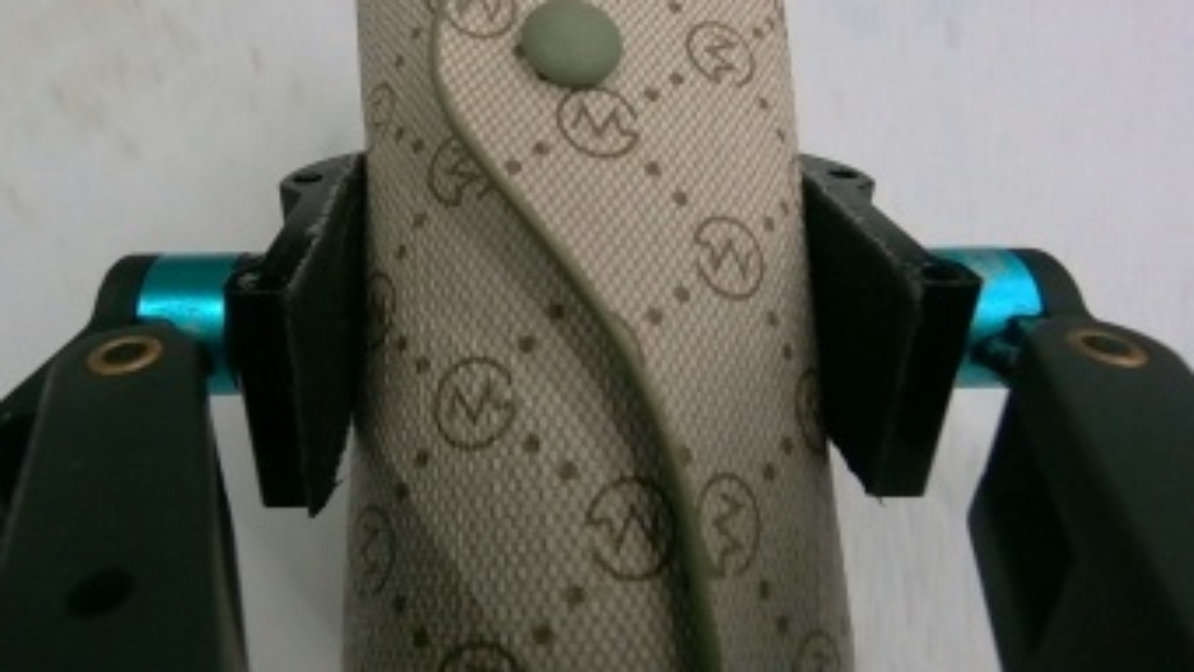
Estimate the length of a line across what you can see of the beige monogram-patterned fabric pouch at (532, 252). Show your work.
True size ≈ 5.2 cm
Endpoints: (372, 252), (803, 252)
Size in the image = 803 - 372 = 431 px
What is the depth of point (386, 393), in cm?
8.5
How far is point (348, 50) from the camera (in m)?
0.170
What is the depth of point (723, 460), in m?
0.079
